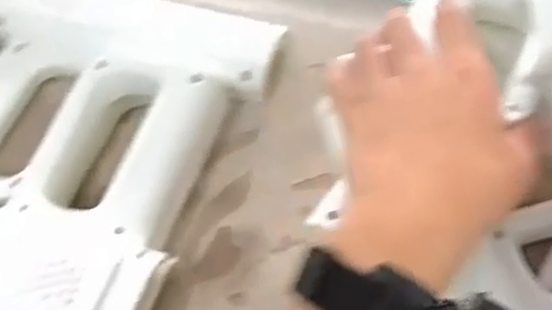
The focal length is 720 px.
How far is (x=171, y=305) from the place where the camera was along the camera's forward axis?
1.429 ft

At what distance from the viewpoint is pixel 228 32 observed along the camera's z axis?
48.9 cm

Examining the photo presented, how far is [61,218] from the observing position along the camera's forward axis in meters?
0.41

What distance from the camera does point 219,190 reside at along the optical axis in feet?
1.52

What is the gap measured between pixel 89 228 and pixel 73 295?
0.04 metres

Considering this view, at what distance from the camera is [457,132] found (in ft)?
1.00

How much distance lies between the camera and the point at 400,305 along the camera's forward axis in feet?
0.88

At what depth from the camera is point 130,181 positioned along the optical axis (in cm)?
42.7

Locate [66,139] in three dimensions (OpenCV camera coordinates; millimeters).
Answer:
(-128, -11, 446)

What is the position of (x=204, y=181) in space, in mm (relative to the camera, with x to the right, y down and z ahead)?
(-45, 16, 466)

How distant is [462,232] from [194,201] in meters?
0.21

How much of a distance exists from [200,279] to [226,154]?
3.25 inches

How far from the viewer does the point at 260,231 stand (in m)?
0.46

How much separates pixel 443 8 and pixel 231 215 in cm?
18.3

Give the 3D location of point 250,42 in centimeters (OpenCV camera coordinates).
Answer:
(-1.8, -7.8, 48.6)

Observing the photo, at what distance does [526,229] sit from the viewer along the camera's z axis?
39.8 cm
